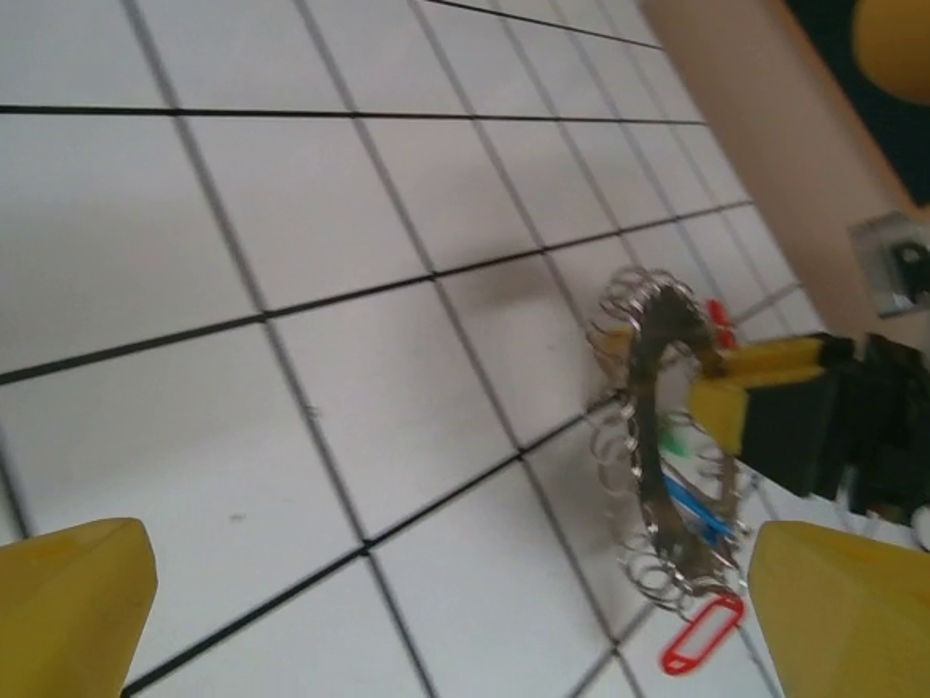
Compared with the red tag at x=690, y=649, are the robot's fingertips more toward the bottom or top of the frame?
top
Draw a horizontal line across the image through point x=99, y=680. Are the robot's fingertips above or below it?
above
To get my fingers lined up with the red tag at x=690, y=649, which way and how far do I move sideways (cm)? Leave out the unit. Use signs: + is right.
13
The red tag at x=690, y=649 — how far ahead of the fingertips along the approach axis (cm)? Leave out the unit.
15
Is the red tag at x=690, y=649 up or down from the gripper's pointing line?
down
